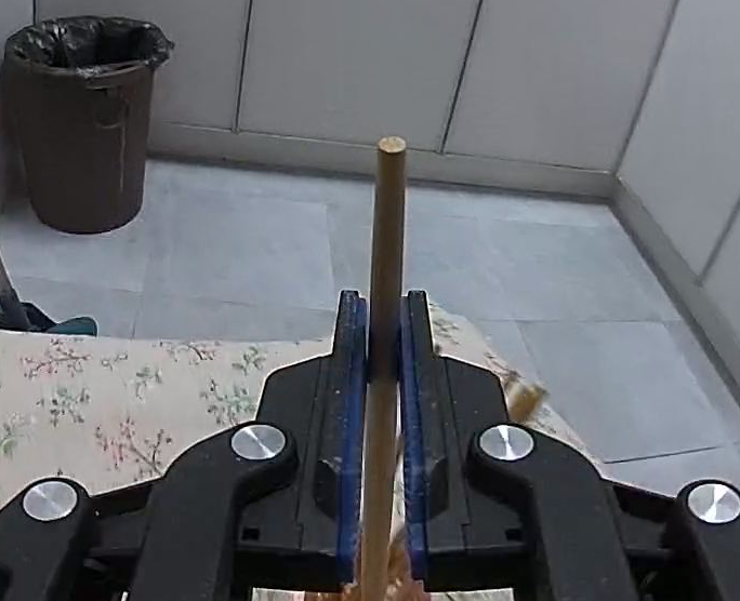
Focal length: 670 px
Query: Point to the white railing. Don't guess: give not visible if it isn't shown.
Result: not visible
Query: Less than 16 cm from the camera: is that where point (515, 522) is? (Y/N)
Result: Y
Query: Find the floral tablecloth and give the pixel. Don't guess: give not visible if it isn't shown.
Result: (31, 417)
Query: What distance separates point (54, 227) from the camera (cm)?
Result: 103.0
